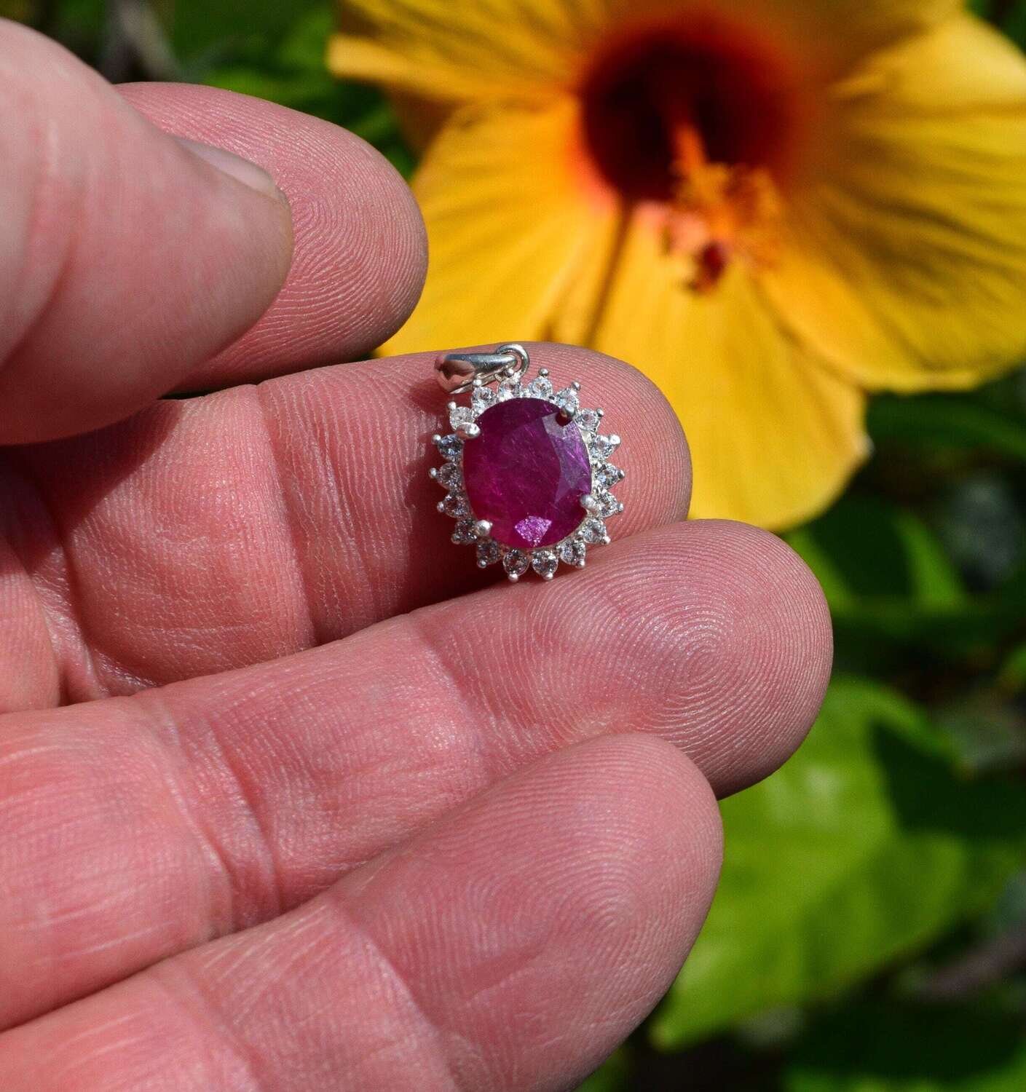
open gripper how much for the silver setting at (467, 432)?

Around 0.013 metres

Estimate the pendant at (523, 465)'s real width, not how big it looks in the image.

Around 0.014 metres

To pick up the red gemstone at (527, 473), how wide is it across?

Around 0.009 metres

